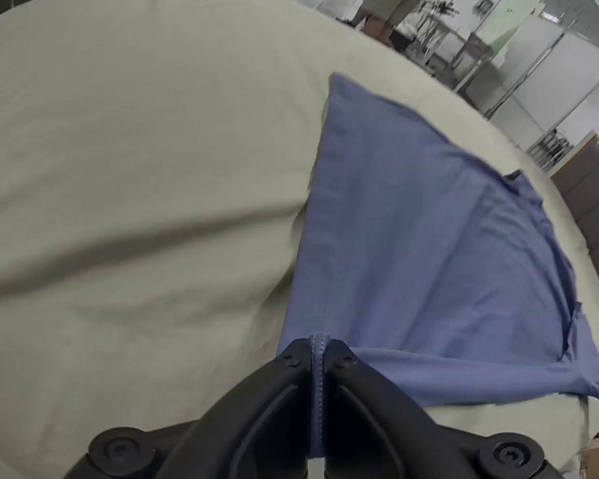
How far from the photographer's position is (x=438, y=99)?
24.75 inches

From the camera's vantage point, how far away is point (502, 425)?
17.6 cm

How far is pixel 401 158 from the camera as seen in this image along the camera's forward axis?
318 millimetres

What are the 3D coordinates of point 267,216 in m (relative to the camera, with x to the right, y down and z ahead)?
(-0.023, -0.017, 0.200)

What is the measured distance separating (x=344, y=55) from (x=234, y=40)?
0.260 m

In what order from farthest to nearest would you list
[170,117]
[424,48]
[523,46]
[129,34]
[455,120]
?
1. [424,48]
2. [523,46]
3. [455,120]
4. [129,34]
5. [170,117]

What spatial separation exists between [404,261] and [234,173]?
0.528ft

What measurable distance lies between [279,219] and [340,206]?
5.8 cm

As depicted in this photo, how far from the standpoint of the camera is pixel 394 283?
211 mm

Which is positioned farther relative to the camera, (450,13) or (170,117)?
(450,13)

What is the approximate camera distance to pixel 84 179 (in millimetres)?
154

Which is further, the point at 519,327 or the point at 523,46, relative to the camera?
the point at 523,46

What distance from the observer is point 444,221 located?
0.283 meters

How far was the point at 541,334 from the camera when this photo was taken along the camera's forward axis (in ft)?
0.854

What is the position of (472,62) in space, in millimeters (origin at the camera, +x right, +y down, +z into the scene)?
(2531, -2629, 2942)

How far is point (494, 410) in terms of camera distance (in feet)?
0.600

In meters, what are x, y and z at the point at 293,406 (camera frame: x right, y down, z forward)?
(-0.003, 0.052, 0.076)

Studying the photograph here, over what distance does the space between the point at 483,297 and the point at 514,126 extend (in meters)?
3.329

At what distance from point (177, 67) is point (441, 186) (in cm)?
36.2

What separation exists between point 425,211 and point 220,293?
22.9 centimetres

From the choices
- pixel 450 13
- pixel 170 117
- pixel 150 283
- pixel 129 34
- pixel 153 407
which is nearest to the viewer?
pixel 153 407

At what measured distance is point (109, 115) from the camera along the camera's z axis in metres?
0.188

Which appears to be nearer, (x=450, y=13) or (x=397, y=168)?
(x=397, y=168)
